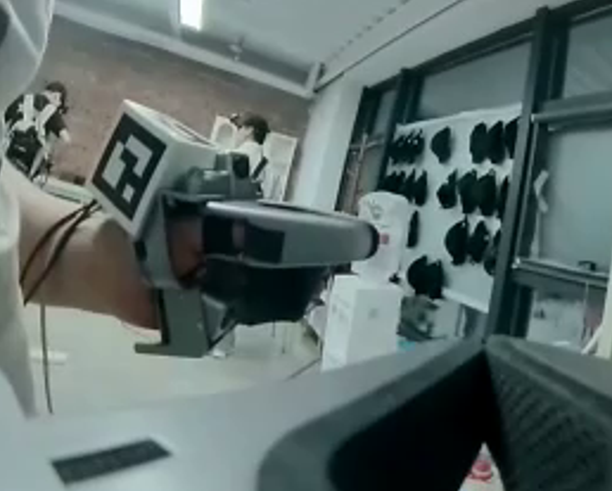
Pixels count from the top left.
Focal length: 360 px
> Distance from camera to the spot at pixel 250,32 minus distance to the spot at pixel 537,62: what is it? Reply in plain English.
My estimate is 2.61 metres.
> Looking at this photo, what's the depth of the spot at pixel 440,152? Reply in plain English.
The spot at pixel 440,152 sits about 2.38 metres away.
> Going by depth from the camera, is the spot at pixel 333,307 the nearer one relative to the spot at pixel 321,88? Write 1 for yes and 0 for no.
1
> What's the length of the vector from the spot at pixel 537,62 to the spot at pixel 250,32? Reply in plain English.
It's about 3.59 metres.
> Depth estimate for the spot at pixel 390,205, please. Reply in plain English.
Looks like 1.88 metres.
